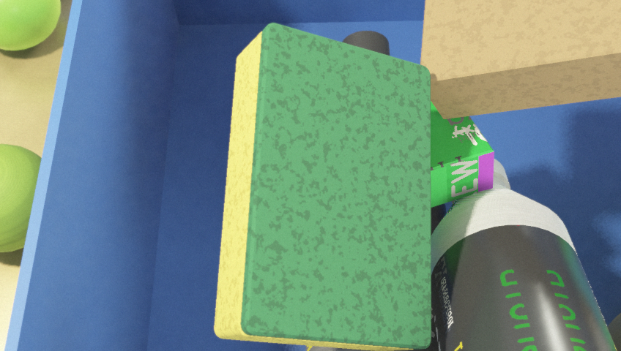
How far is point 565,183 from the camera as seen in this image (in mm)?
436

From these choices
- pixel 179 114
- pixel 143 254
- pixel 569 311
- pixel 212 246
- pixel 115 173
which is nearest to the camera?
pixel 569 311

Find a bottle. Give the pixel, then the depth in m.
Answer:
(510,278), 0.265 m

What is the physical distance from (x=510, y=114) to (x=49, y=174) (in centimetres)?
30.6

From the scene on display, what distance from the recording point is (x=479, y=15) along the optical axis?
30.0 cm

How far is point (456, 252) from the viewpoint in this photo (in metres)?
0.292

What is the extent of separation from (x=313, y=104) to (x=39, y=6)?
0.912 feet

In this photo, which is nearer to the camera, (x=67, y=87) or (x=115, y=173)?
(x=67, y=87)

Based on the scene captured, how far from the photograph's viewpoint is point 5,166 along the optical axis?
1.270 ft

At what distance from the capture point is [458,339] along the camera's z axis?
0.261m

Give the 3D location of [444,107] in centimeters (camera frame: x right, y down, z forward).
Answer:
(5.9, -3.0, 31.7)

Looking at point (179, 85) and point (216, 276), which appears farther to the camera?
point (179, 85)

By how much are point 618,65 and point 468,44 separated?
5.9cm

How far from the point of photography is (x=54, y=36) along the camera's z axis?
50.2cm

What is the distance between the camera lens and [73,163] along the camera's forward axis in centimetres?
27.8

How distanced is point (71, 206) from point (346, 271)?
110 millimetres

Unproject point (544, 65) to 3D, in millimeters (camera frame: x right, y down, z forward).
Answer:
(91, -43, 277)

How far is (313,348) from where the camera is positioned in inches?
13.18
